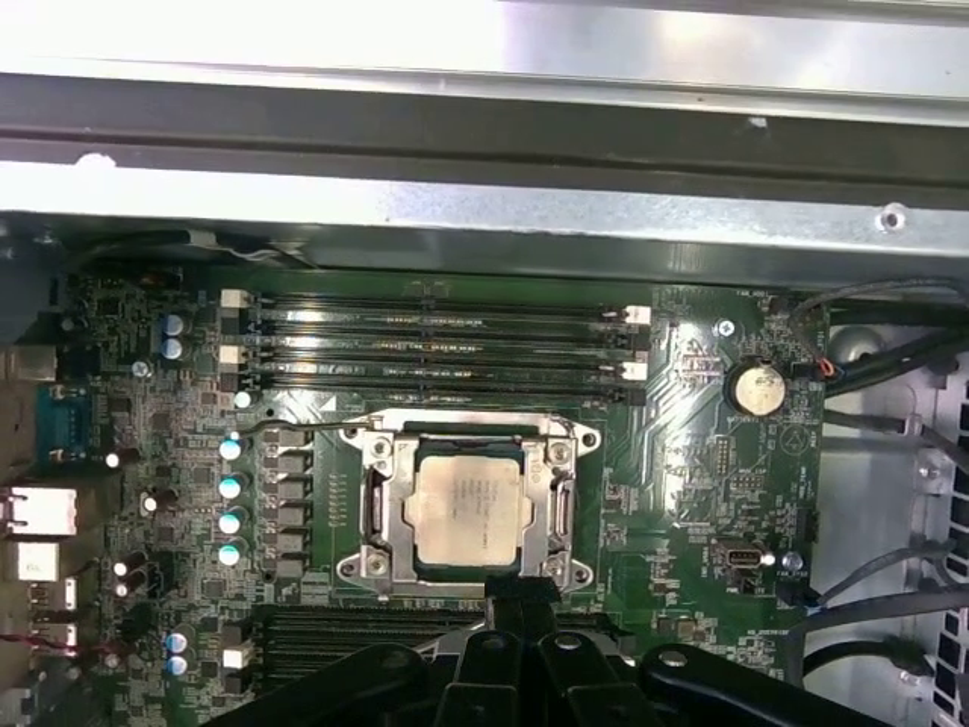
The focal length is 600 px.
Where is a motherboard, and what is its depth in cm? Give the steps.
Location: (308, 458)
Edges: (20, 494), (814, 502)
Span in the image = √((814 − 20)² + (502 − 494)²) = 794 px
Real span ≈ 30.3 cm
Distance from the camera = focal length × real span ÷ span in the image = 600 × 30.3 ÷ 794 = 22.9 cm
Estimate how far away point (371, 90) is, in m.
0.085
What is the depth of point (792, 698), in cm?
9.6
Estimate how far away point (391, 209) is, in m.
0.087
